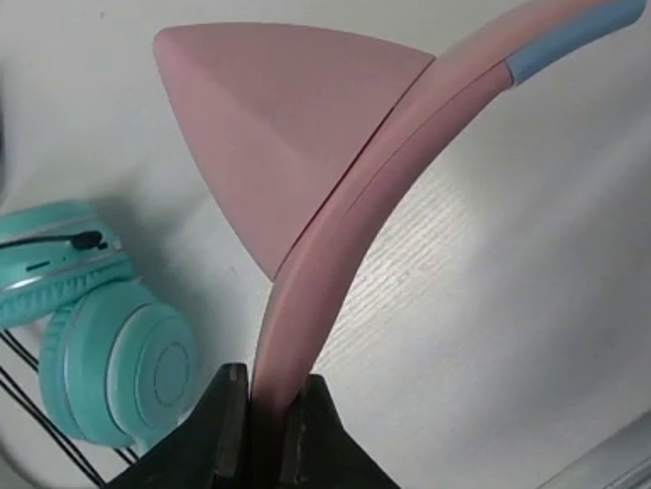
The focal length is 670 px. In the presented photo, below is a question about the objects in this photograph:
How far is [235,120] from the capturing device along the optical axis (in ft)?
0.402

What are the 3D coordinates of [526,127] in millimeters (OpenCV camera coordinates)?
(91, -52, 310)

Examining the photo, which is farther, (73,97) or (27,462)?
(27,462)

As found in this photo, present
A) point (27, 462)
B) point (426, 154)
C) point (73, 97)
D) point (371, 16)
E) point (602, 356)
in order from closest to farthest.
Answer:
point (426, 154)
point (602, 356)
point (371, 16)
point (73, 97)
point (27, 462)

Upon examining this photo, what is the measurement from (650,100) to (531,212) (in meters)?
0.066

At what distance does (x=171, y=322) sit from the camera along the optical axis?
332 mm

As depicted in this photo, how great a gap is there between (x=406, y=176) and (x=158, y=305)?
0.243 m

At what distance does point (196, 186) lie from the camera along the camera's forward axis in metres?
0.363

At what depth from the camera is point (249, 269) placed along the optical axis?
1.170 feet

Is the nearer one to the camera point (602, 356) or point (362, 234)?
point (362, 234)

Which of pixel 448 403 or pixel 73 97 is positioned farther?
pixel 73 97

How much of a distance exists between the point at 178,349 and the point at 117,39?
17.4cm

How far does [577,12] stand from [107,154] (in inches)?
12.31

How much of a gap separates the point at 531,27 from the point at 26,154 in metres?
0.354

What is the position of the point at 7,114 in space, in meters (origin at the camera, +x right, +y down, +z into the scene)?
(-0.190, -0.077, 0.397)

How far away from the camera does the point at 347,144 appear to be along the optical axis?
11.8cm

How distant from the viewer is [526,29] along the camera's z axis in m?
0.113

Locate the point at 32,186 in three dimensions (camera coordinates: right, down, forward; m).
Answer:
(-0.175, -0.034, 0.395)

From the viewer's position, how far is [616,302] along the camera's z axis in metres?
0.303

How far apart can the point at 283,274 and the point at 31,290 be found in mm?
230

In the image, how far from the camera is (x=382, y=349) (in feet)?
1.107

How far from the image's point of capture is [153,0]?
36.3 cm

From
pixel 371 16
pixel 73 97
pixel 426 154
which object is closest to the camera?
pixel 426 154
